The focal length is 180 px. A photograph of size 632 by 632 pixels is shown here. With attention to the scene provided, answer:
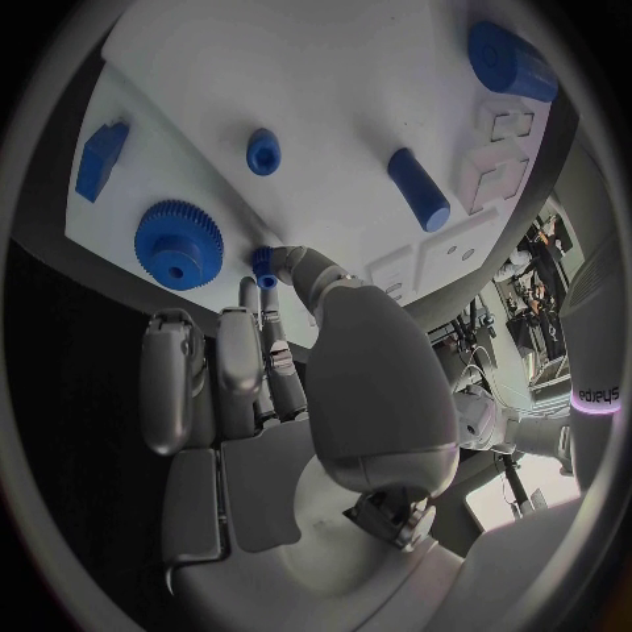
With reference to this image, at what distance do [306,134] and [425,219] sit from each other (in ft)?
0.196

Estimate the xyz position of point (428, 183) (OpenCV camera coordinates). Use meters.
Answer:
(0.053, -0.048, 0.062)

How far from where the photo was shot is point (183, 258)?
0.084 m

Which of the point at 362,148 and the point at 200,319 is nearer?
the point at 362,148

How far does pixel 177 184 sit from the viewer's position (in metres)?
0.067

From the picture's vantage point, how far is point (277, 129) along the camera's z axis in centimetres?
5.7

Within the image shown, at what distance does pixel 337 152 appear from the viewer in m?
0.070

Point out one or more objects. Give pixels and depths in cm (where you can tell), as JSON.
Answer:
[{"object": "small blue peg", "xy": [263, 261], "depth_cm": 12.0}, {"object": "blue gear", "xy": [178, 242], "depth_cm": 7.9}, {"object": "board", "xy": [329, 79]}]

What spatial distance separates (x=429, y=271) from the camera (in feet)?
0.656

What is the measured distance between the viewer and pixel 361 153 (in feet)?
0.234

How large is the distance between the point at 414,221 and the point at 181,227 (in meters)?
0.172

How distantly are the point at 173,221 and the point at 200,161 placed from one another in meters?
0.030

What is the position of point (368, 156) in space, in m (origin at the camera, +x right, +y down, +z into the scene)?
(0.028, -0.064, 0.073)

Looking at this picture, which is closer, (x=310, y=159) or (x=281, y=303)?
(x=310, y=159)

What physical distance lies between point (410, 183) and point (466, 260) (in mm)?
219

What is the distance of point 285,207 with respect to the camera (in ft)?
0.294

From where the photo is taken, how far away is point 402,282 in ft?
0.677

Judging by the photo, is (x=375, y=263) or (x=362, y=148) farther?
(x=375, y=263)
